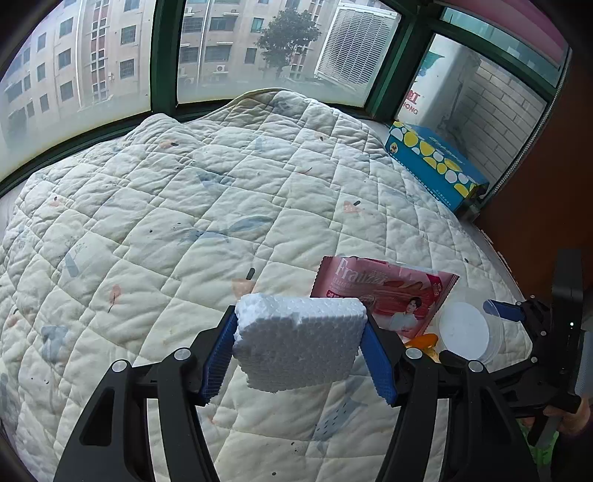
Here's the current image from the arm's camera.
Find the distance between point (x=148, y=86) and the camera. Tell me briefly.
The depth of point (x=148, y=86) is 29.1 cm.
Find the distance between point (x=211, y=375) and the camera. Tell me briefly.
The depth of point (x=211, y=375) is 7.0 cm.
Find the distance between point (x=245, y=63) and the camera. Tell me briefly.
The depth of point (x=245, y=63) is 36.6 cm.
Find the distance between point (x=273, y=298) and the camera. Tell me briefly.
The depth of point (x=273, y=298) is 9.7 cm.
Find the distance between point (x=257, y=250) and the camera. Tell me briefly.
The depth of point (x=257, y=250) is 22.5 cm.
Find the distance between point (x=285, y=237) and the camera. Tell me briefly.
The depth of point (x=285, y=237) is 24.3 cm.
